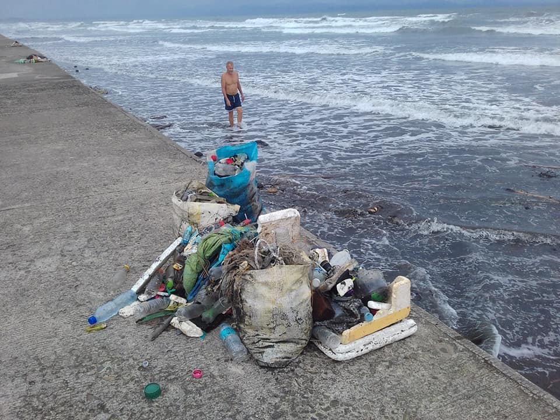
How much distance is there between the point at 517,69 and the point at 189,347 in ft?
61.4

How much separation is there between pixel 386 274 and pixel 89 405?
9.74 feet

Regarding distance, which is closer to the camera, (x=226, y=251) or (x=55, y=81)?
(x=226, y=251)

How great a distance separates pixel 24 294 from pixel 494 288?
4.10 metres

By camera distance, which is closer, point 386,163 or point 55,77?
point 386,163

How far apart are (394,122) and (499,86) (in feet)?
20.3

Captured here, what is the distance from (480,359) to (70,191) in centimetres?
484

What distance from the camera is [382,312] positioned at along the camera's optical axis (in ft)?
9.84

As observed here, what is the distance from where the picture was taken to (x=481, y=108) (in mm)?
11500

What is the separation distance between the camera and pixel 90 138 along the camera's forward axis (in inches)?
316

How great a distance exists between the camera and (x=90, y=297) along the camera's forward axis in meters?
3.59

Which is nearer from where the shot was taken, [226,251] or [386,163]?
[226,251]

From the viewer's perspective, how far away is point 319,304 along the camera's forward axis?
9.93 feet

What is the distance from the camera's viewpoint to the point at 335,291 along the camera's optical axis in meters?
3.14

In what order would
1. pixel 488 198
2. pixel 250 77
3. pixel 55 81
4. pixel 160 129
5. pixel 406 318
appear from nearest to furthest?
pixel 406 318 < pixel 488 198 < pixel 160 129 < pixel 55 81 < pixel 250 77

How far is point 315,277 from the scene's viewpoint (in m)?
3.26

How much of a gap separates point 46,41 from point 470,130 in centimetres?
4840

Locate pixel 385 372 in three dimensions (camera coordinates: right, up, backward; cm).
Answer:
(64, -99, -281)

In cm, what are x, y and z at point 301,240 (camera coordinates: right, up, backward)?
(20, -28, -439)

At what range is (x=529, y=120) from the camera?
10195 mm

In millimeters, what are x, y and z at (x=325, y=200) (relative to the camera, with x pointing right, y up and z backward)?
(632, 135, -6473)

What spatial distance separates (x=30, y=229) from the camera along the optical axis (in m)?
4.69

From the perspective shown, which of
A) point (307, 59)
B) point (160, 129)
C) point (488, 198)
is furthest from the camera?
point (307, 59)
